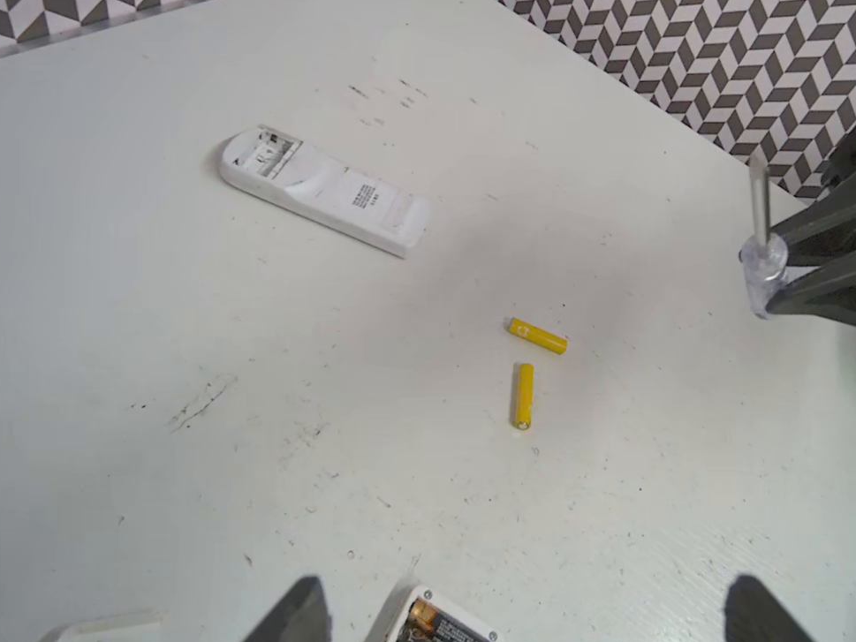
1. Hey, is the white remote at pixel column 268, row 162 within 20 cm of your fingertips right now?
No
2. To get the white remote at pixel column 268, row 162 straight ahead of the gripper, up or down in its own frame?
Down
